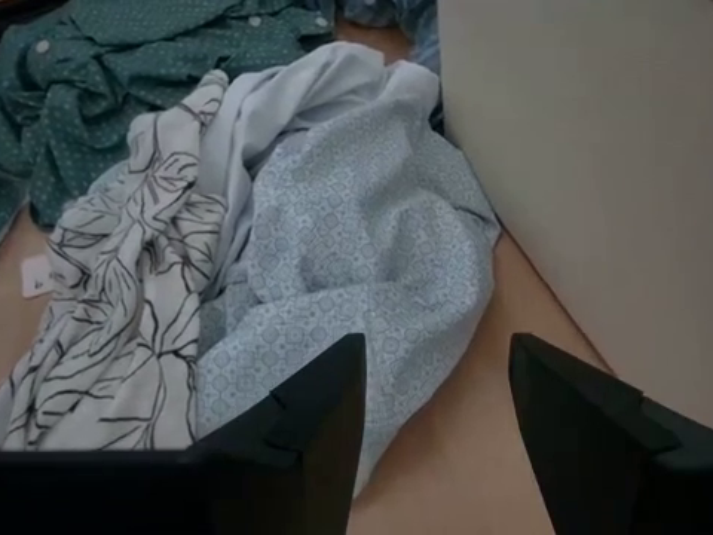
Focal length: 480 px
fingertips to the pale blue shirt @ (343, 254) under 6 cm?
no
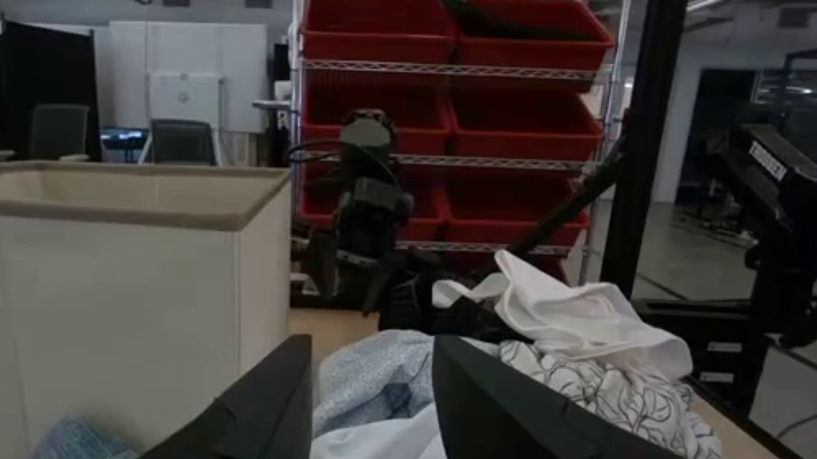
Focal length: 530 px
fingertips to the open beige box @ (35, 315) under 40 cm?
yes
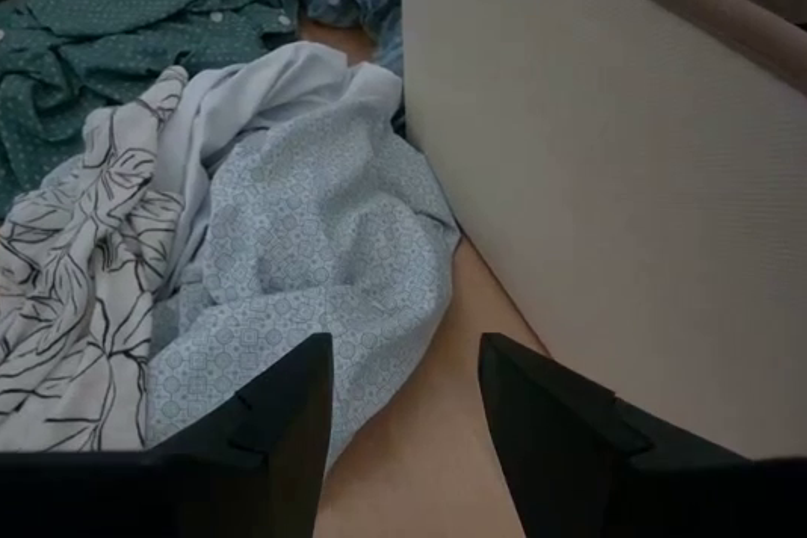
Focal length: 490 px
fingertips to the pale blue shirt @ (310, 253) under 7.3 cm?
no
